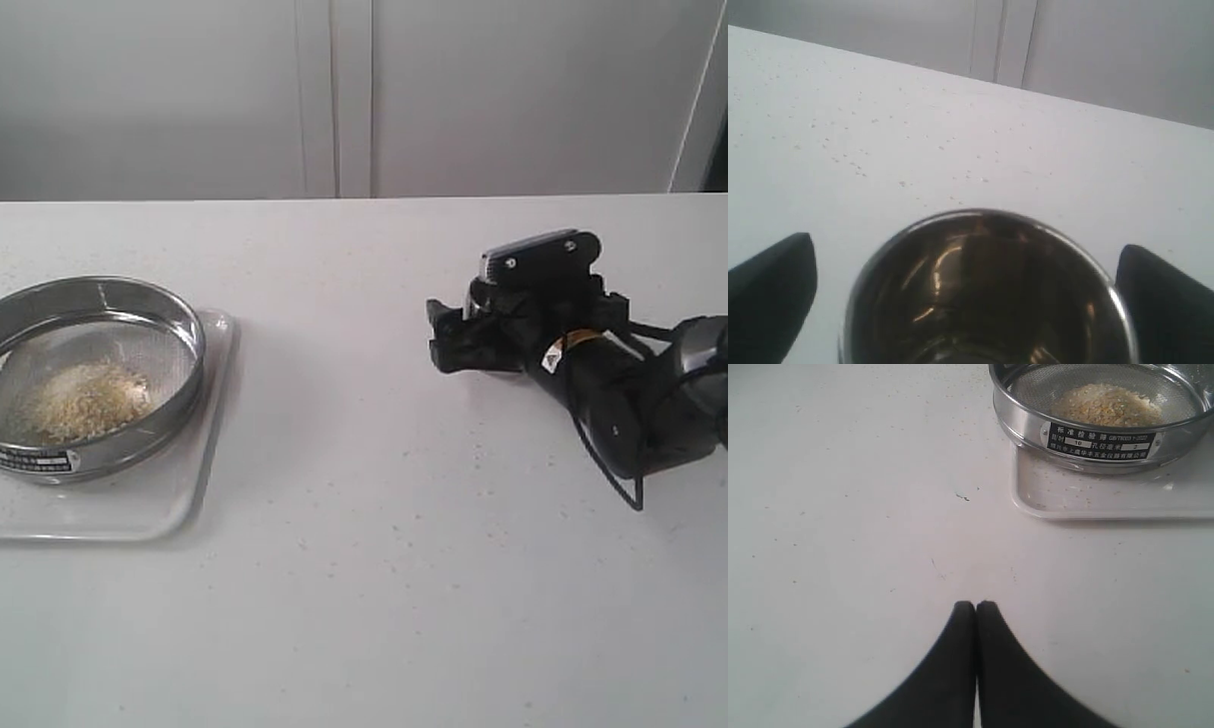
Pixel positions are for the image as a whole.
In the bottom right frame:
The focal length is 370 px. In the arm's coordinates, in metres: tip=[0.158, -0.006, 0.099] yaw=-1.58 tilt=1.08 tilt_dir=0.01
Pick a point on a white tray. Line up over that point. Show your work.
White tray: pixel (1070, 500)
Spot straight below the gripper: (981, 719)
Gap right in the image ≈ 0.075 m
Gap up in the image ≈ 0.162 m
Image right, in the arm's axes = (cos(yaw), sin(yaw)) = (cos(-1.58), sin(-1.58)) = (-0.009, -1.000)
Image up, in the arm's axes = (-sin(yaw), cos(yaw)) = (1.000, -0.009)
Move = gap right × image right + gap up × image up = 0.075 × (-0.009, -1.000) + 0.162 × (1.000, -0.009) = (0.161, -0.076) m
Goal = tip + move = (0.158, -0.006) + (0.161, -0.076) = (0.319, -0.082) m
Distance to move = √(0.161² + (-0.076)²) = 0.178 m
Already lined up (within 0.02 m)? 0.178 ≥ 0.02, so no
